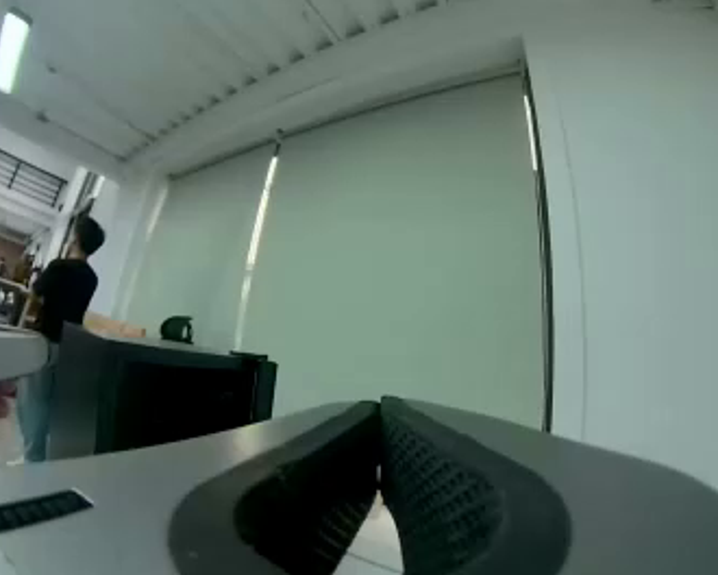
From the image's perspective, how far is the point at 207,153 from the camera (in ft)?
9.176

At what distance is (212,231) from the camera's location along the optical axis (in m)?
2.609

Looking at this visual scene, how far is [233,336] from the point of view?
7.184 feet

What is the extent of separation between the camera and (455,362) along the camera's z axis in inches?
54.74

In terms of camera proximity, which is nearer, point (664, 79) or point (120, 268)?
point (664, 79)

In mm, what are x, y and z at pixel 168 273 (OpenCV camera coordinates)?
(-1788, -91, 2857)

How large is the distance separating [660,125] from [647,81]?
246 mm

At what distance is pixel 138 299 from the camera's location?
122.06 inches

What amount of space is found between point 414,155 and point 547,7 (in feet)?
3.694

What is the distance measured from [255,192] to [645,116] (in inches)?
97.46

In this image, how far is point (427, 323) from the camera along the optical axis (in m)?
1.497

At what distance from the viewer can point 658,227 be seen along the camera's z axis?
0.891 m

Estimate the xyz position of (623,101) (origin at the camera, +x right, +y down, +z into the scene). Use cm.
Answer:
(112.8, -75.5, 98.9)

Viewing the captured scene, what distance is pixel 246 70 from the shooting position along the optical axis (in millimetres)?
2169

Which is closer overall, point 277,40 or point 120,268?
point 277,40

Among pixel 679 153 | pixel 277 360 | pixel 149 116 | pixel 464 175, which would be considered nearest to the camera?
pixel 679 153

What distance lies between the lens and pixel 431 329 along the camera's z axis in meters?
1.481

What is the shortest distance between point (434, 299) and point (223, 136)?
89.16 inches

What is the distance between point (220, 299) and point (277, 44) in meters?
1.902

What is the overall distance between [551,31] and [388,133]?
1103 mm

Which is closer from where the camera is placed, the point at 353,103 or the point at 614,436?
the point at 614,436

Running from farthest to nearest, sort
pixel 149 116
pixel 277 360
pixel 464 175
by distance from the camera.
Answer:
pixel 149 116 → pixel 277 360 → pixel 464 175

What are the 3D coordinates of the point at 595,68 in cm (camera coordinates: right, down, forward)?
(108.5, -96.9, 106.3)
